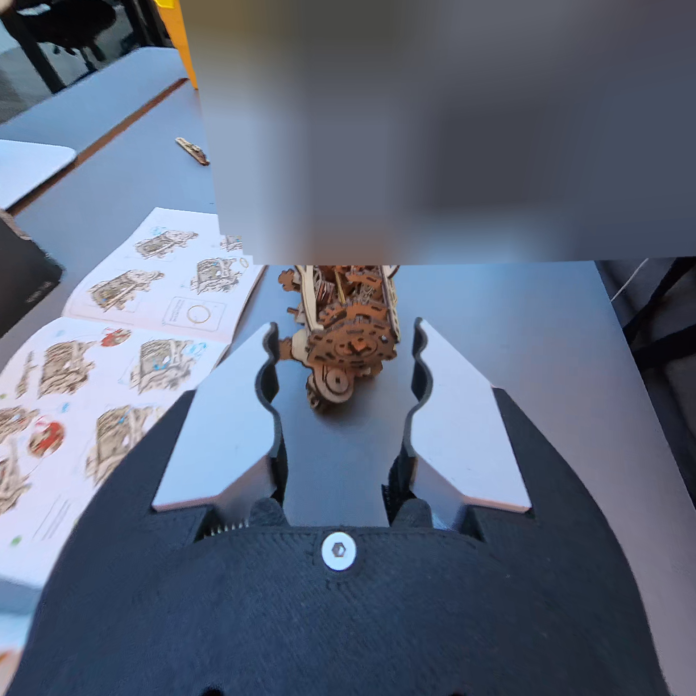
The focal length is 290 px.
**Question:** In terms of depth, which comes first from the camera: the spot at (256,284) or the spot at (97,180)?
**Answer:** the spot at (256,284)

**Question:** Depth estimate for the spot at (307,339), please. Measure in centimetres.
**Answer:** ~15.8 cm

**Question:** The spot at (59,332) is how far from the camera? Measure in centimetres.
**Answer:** ~21.9 cm

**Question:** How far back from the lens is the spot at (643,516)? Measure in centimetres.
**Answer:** ~16.3 cm

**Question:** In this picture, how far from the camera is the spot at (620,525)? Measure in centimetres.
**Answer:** ~16.1 cm

